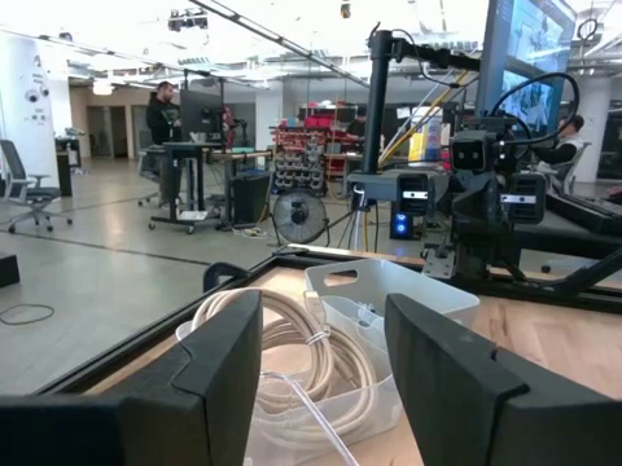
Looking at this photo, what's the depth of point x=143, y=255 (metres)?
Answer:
3.45
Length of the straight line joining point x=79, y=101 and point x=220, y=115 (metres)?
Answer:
2.42
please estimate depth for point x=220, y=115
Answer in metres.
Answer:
4.48
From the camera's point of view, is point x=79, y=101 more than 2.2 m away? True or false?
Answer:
True
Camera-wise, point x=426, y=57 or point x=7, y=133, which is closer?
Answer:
point x=426, y=57
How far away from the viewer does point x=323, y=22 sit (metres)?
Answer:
4.83
